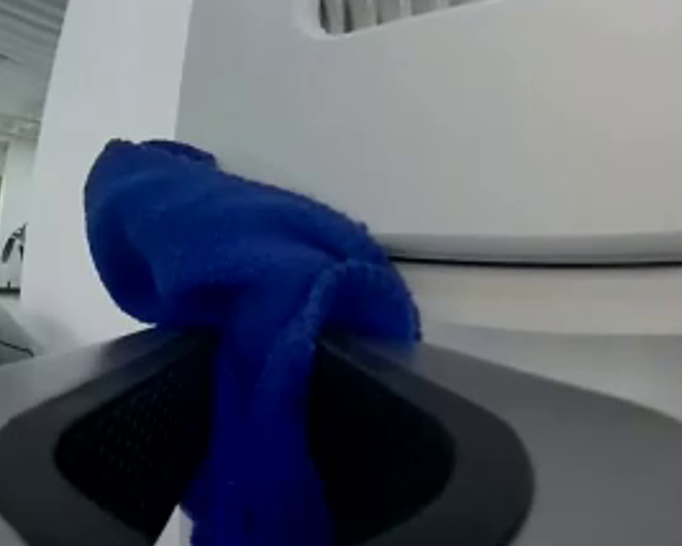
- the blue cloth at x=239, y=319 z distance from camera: 0.103 metres
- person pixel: not in this picture
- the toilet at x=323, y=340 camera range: not found
